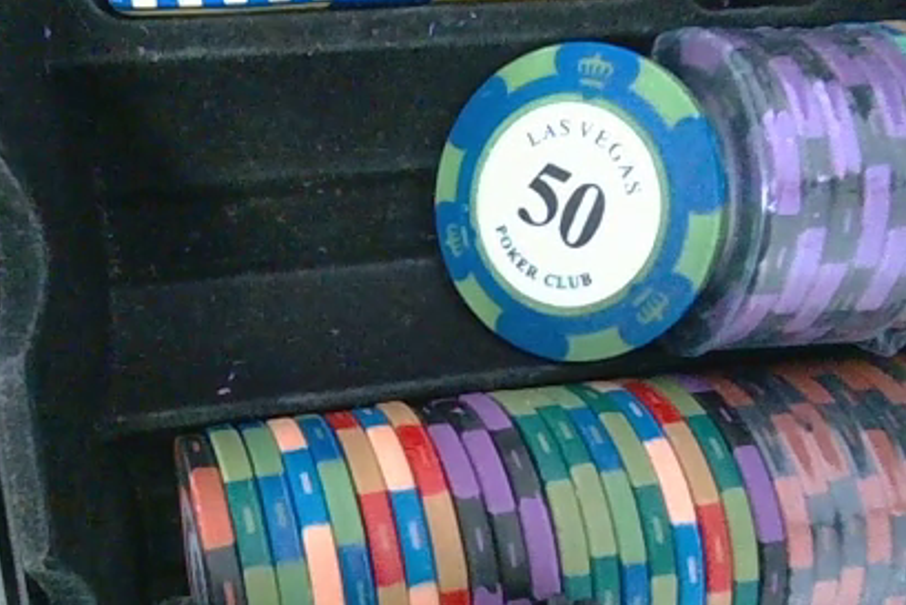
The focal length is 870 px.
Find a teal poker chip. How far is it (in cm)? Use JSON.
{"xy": [583, 193], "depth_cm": 10.6}
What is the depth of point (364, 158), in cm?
12.0
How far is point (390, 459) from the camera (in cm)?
9.8
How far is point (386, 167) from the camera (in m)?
0.121
